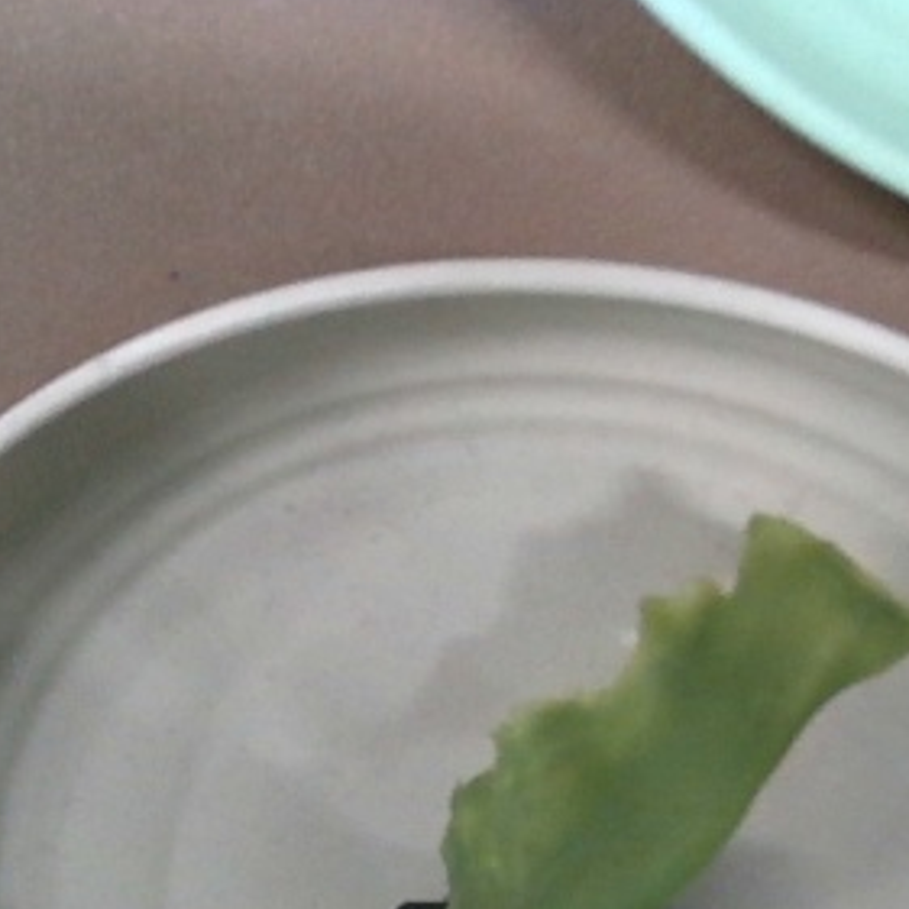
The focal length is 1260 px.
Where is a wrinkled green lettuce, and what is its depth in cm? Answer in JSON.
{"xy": [661, 761], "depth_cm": 13.7}
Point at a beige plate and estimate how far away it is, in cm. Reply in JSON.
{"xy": [114, 697], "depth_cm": 15.6}
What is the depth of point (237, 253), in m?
0.146
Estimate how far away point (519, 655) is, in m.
0.150
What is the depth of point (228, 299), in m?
0.148
